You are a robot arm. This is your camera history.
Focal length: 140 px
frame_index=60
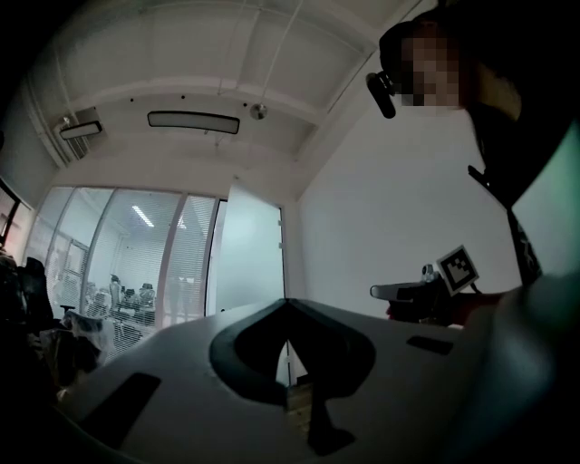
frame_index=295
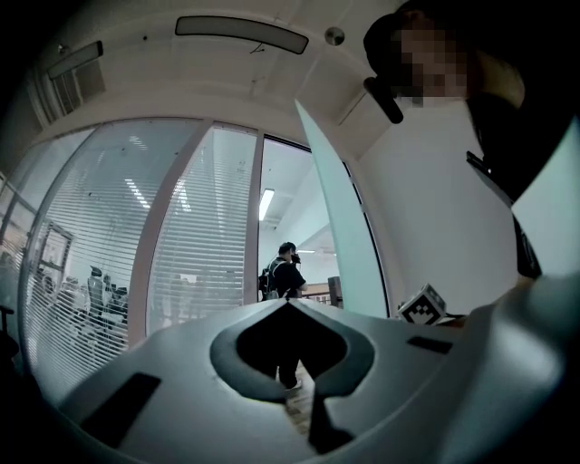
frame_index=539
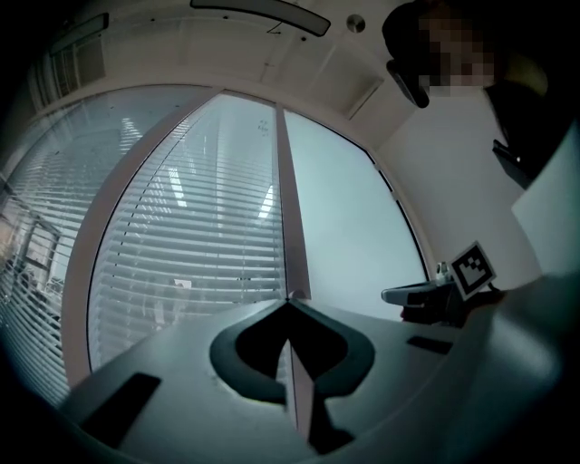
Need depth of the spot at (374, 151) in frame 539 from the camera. 1.26 m
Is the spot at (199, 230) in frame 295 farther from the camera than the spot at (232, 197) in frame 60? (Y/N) N
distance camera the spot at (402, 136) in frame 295 0.92 m
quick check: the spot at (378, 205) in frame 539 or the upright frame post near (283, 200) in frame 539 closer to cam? the upright frame post near (283, 200) in frame 539
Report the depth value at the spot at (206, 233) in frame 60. 1.45 m
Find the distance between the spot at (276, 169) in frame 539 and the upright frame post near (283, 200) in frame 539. 0.14 m
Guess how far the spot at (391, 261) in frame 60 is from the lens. 0.70 m
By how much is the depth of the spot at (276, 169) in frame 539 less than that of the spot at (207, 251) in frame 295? 0.10 m
